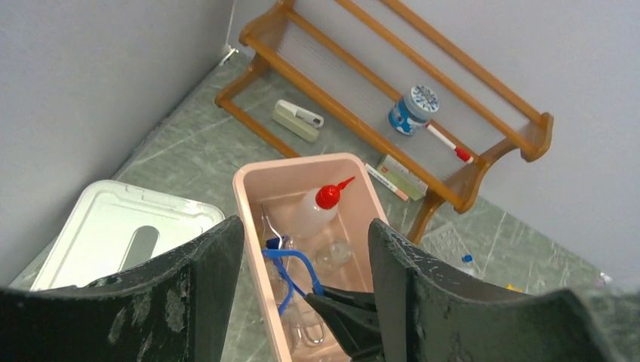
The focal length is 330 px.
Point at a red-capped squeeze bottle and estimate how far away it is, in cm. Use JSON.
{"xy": [316, 209], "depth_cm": 51.1}
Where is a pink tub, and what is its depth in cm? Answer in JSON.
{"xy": [272, 182], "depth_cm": 51.4}
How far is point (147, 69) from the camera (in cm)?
49.3
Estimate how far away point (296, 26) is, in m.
0.643
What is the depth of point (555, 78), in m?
0.559
